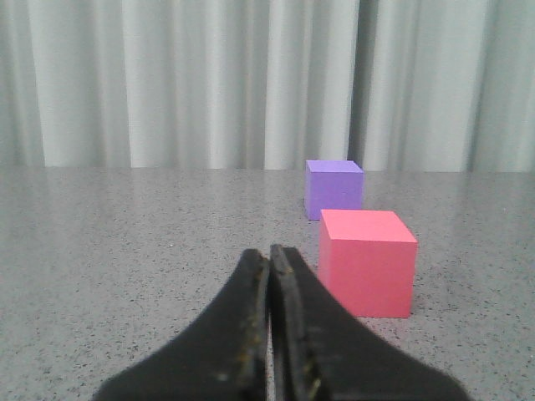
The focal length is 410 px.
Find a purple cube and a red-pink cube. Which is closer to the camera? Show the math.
Purple cube: at (333, 189), depth ~ 47.1 cm
Red-pink cube: at (367, 261), depth ~ 28.5 cm
Depths: 28.5 < 47.1
Answer: red-pink cube
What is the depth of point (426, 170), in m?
0.738
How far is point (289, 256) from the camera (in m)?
0.113
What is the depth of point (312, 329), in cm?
7.4
